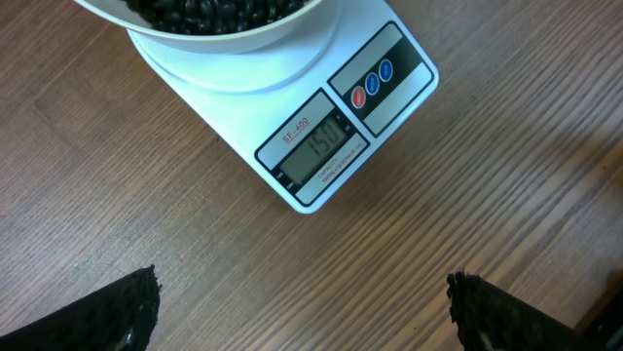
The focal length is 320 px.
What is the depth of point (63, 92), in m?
0.221
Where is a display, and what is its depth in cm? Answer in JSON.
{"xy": [314, 150], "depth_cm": 22.7}
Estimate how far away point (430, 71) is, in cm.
23.9
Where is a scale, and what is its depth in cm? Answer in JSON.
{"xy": [306, 100], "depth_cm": 22.1}
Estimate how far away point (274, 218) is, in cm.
24.4
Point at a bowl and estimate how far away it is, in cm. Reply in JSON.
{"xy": [235, 43], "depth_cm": 14.2}
